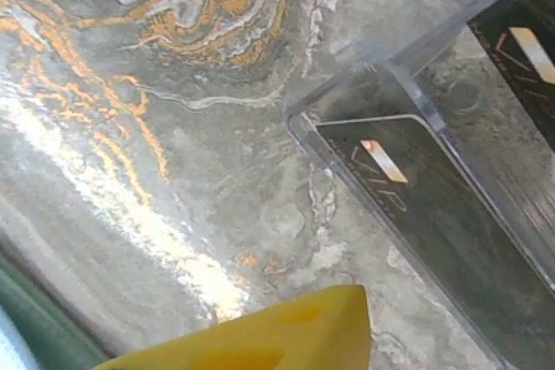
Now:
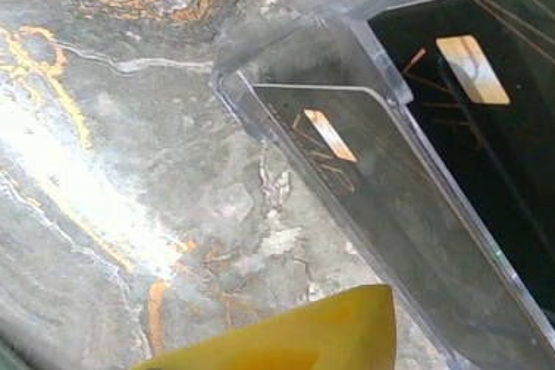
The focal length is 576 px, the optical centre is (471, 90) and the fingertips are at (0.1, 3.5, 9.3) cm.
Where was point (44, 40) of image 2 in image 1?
[131, 85]
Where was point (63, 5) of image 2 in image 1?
[146, 55]
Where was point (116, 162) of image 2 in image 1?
[189, 187]
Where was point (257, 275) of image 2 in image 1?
[310, 286]
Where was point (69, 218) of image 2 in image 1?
[152, 237]
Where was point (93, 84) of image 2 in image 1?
[169, 120]
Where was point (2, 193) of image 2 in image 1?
[98, 216]
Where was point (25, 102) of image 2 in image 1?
[117, 138]
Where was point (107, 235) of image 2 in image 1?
[182, 252]
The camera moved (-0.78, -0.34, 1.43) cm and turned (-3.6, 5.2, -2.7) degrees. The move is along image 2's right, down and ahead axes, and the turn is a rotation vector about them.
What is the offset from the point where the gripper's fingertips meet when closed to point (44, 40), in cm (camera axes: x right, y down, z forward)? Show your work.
Same point in image 1: (131, 85)
Lens distortion: too large to triangulate
Estimated depth ≈ 10.7 cm
Right of the camera ≈ -8.1 cm
Down from the camera ≈ -0.9 cm
Offset = (right, down, depth) − fingertips = (-8.1, -0.9, 10.7) − (0.1, 3.5, 9.3) = (-8.2, -4.4, 1.4) cm
Between the fingers? no
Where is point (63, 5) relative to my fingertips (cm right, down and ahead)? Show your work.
Same point in image 1: (146, 55)
Lens distortion: small
Corrected for the turn = (146, 55) rotated by (3.6, -5.2, 2.7) degrees = (74, -2)
Disparity in x = 74 − 63 = 11 px
Pixels from centre = 74 − 471 = -397 px
Depth = (focal length × move right − pixels from centre × move ahead) / disparity = (576 × (-0.78) − (-397) × 1.43) / 11 = (-449.28 − (-567.71)) / 11 = 118.43 / 11 = 10.8 cm
Right of the camera ≈ -7.8 cm
Down from the camera ≈ -1.6 cm
Offset = (right, down, depth) − fingertips = (-7.8, -1.6, 10.8) − (0.1, 3.5, 9.3) = (-7.9, -5.1, 1.5) cm
Between the fingers? no
